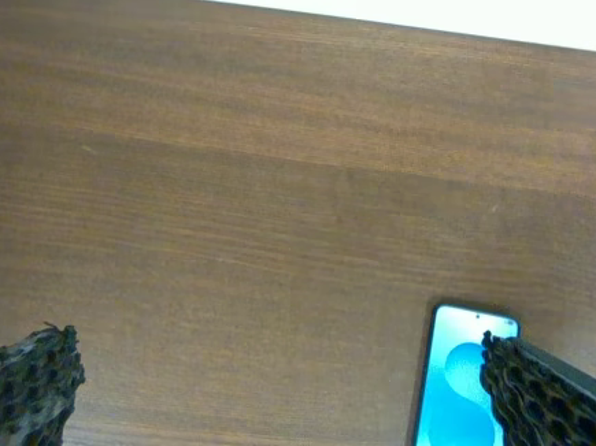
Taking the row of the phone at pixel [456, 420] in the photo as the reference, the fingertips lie above it.
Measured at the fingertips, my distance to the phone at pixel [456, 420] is 0.354 m.
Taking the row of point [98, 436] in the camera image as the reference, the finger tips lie above it.
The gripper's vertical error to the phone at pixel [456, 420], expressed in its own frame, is 0.265 m down.
